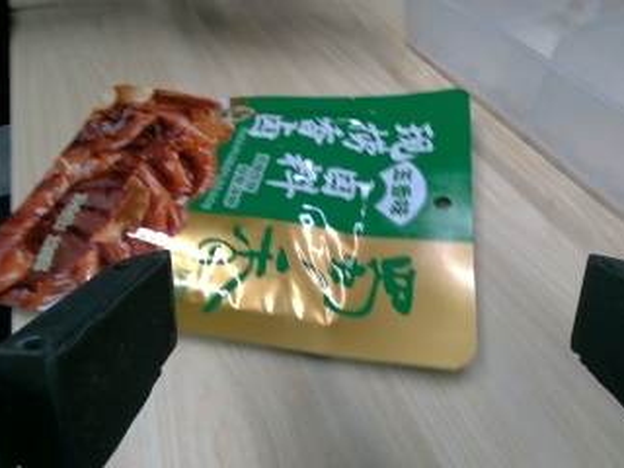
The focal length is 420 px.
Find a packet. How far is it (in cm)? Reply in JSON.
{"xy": [299, 194], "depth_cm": 20.6}
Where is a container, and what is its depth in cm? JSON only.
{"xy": [611, 75], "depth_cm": 23.0}
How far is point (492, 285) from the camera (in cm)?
18.4
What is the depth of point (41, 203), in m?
0.215
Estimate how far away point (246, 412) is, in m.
0.158
